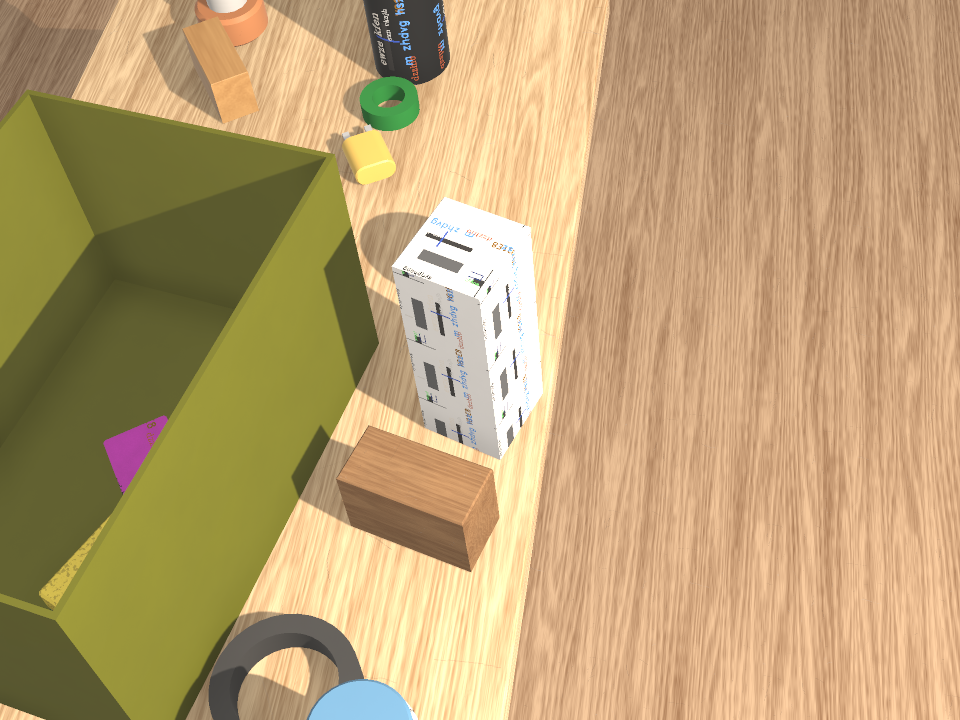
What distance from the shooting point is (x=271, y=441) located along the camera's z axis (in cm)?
95.6

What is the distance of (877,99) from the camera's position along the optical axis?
224.6cm

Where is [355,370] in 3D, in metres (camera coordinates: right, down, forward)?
(-0.101, 0.009, 1.081)

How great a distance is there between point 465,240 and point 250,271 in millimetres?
255

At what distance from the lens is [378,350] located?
111.3 centimetres

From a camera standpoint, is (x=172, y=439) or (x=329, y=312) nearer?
(x=172, y=439)

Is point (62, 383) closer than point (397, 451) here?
No

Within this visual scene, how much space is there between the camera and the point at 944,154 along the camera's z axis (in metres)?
2.157

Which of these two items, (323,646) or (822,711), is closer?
(323,646)

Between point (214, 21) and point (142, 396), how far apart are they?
424 millimetres

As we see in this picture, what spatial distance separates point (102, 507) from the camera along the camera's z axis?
3.405 feet

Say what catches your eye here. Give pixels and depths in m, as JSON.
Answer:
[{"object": "block", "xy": [220, 69], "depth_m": 1.270}, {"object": "box", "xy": [471, 324], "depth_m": 0.908}]

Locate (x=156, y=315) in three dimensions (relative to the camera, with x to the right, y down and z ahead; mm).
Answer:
(-281, -39, 1153)

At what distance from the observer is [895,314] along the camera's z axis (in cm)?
197.1

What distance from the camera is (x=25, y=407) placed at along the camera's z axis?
110.1 centimetres

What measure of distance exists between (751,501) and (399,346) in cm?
83.9

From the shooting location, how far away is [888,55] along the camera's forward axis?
231.0 centimetres

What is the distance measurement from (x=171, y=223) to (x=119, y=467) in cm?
20.1
